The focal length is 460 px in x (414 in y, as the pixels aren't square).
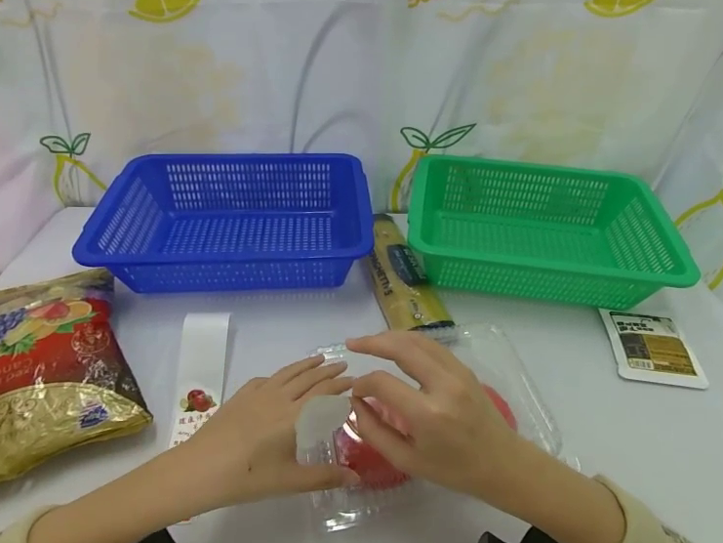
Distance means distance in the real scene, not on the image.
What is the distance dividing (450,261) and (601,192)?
30.0 cm

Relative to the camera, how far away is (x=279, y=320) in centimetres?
58.0

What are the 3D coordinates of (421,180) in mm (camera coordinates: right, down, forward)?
(84, -141, 630)

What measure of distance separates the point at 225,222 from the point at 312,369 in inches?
16.46

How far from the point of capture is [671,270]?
534 millimetres

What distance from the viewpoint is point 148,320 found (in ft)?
1.892

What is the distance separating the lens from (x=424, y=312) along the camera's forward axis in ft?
1.813

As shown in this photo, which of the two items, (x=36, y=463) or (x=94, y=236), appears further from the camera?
(x=94, y=236)

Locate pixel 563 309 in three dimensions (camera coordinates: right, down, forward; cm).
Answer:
(26.2, 5.4, 59.3)

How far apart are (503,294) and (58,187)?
713 millimetres

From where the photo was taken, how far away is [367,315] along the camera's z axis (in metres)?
0.596

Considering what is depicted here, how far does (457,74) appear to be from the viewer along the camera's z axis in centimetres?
61.3

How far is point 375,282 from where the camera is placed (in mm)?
610

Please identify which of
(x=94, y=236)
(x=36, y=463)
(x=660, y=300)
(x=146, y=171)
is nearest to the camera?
(x=36, y=463)

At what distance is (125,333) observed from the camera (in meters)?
0.561

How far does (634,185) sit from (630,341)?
274 millimetres

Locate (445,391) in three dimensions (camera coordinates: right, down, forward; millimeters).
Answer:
(50, 79, 279)

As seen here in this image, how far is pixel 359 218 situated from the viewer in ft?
1.897

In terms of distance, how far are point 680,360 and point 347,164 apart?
19.91 inches

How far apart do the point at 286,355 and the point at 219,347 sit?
79mm

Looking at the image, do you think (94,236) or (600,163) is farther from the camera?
(600,163)

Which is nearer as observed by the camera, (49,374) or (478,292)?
(49,374)

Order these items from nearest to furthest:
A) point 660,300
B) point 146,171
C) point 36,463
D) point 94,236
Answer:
point 36,463, point 94,236, point 660,300, point 146,171
